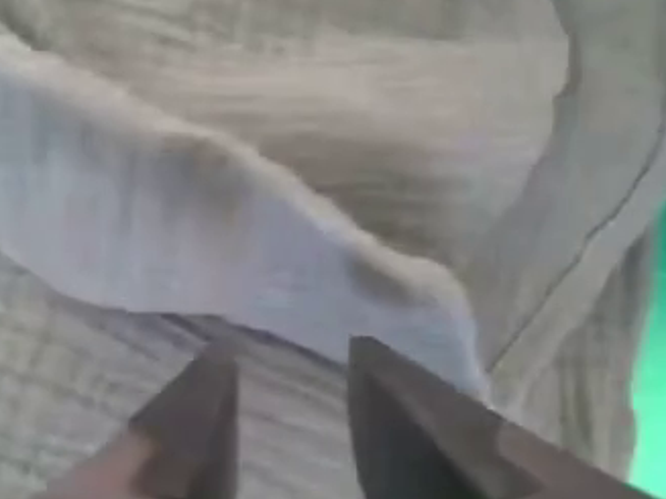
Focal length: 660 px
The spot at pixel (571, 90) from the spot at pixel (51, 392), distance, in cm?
15.6
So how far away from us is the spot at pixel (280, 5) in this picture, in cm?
18.0
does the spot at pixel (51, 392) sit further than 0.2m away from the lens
no
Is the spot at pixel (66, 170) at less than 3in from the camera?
no
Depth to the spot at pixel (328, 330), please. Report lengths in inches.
6.1
